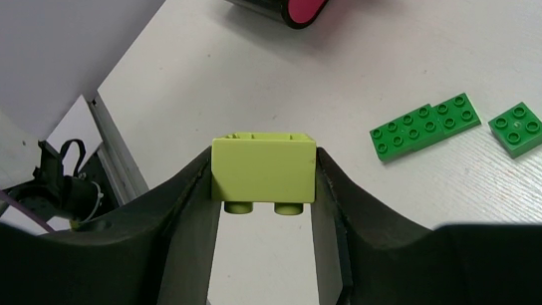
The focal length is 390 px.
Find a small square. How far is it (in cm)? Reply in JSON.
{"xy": [519, 131], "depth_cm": 31.1}
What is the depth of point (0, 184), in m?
0.487
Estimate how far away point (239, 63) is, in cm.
57.9
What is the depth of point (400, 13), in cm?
45.1
